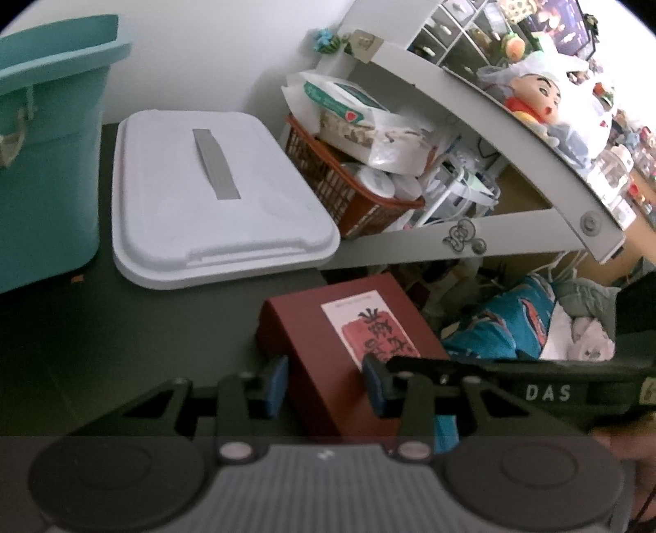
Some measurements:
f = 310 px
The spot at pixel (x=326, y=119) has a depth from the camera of 36 cm.
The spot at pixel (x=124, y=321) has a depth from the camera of 17 cm.
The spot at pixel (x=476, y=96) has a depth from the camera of 24 cm.
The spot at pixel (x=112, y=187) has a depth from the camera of 20 cm.
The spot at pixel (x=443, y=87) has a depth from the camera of 26 cm.
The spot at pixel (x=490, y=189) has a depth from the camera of 75 cm.
